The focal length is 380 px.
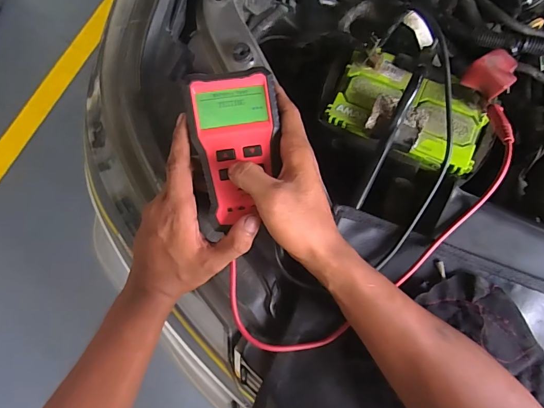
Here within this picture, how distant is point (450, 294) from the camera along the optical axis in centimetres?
38.5

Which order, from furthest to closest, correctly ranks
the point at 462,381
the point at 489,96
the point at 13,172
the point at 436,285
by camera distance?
the point at 13,172 → the point at 489,96 → the point at 436,285 → the point at 462,381

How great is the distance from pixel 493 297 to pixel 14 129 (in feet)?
5.514

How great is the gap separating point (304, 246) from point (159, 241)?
0.441 ft

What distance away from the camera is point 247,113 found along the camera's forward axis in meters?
0.353

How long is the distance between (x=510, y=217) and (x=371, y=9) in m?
0.351

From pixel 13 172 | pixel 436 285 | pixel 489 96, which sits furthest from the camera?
pixel 13 172

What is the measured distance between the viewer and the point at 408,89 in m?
0.431

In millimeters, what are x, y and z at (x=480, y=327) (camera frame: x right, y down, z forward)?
(207, 122, 372)

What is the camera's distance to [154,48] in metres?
0.436

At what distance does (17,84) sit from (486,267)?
2103 millimetres

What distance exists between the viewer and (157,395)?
1.206m

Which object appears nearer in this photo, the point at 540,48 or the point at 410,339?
the point at 410,339

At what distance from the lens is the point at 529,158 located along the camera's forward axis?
561 mm

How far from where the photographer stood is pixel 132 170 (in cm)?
42.9

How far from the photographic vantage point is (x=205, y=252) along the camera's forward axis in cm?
35.5

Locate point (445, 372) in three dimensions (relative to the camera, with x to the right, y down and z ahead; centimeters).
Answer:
(14.5, 14.0, 31.5)

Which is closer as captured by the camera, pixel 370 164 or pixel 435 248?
pixel 435 248

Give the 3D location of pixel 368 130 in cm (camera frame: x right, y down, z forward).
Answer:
(11.8, -9.0, 45.7)

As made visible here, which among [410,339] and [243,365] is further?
[243,365]

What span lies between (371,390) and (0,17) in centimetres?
206.4

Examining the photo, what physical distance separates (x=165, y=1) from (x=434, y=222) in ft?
1.288

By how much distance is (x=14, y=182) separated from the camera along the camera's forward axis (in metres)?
1.477
